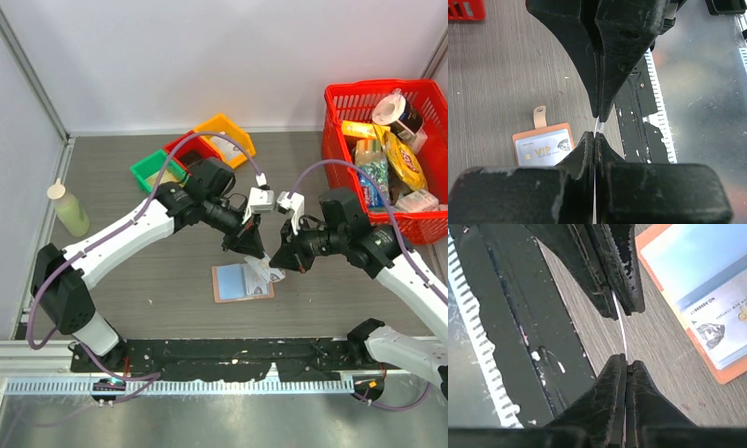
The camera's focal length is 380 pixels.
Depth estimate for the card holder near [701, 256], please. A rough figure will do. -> 13 in
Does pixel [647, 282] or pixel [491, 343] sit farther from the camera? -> Pixel [491, 343]
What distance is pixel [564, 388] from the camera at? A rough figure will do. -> 16 in
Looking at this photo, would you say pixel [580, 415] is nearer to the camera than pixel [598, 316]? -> Yes
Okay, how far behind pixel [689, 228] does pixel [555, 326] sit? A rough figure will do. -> 3 in
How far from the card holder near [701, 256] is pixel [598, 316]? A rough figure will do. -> 5 in
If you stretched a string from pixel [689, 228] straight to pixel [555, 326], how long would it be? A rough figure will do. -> 7 in
